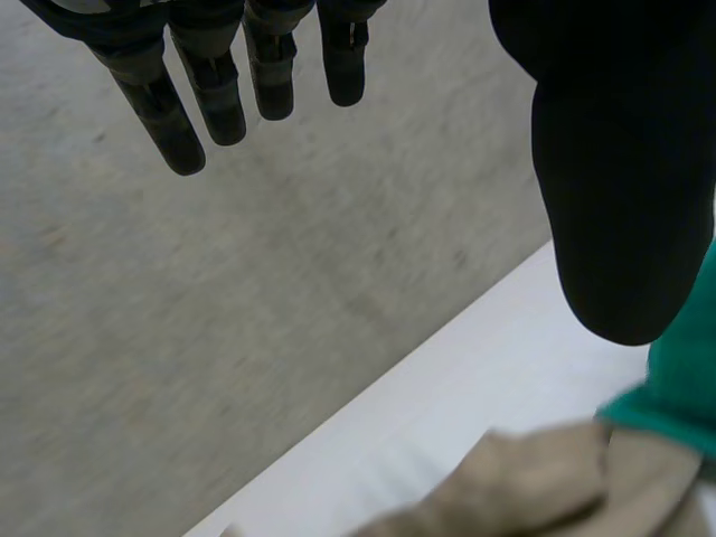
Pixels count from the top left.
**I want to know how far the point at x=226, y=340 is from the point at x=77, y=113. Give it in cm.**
about 35 centimetres

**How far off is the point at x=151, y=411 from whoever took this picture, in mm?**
about 572 millimetres

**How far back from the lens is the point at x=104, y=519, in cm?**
about 55 centimetres

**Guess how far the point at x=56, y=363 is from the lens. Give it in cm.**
about 54 centimetres

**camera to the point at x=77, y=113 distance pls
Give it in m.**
about 0.55 metres

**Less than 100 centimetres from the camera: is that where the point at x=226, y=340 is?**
yep

